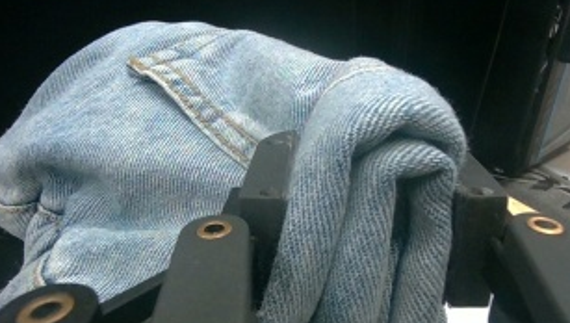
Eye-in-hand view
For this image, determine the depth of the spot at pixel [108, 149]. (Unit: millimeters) 119 mm
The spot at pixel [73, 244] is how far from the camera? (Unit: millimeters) 111 mm
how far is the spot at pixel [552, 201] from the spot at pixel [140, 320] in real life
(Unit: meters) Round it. 1.73 m
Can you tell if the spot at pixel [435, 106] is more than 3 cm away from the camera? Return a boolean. true
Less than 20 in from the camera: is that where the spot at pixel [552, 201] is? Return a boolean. false
